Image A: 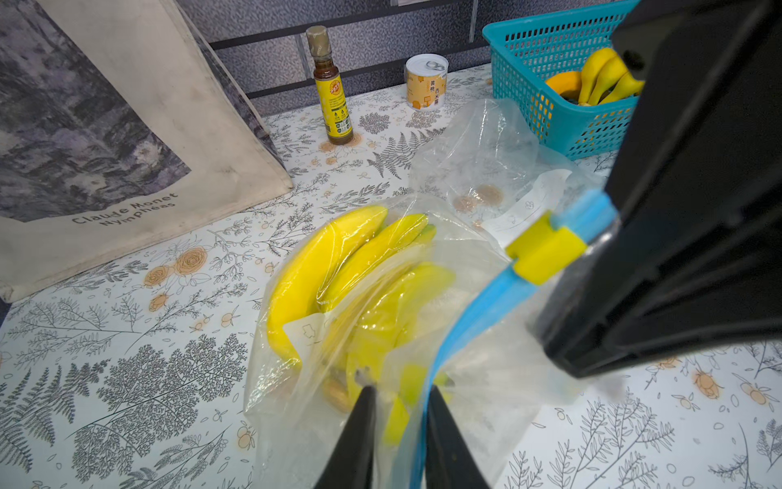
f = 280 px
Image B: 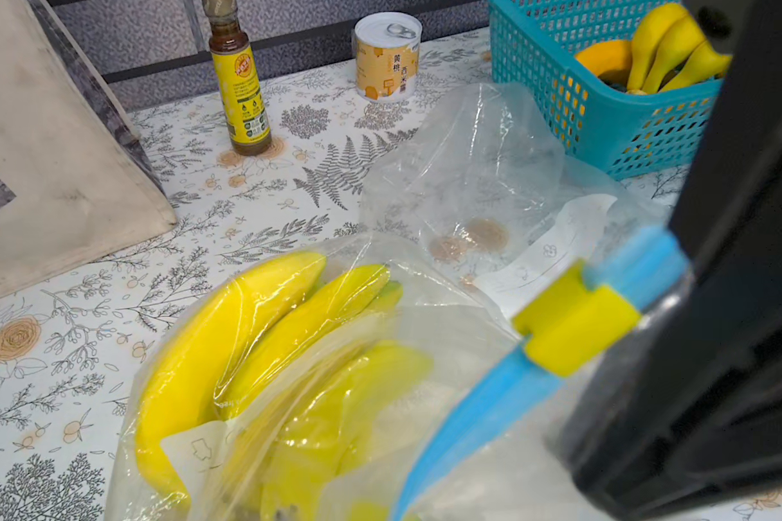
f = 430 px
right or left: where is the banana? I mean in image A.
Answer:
right
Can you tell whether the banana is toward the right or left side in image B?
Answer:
right
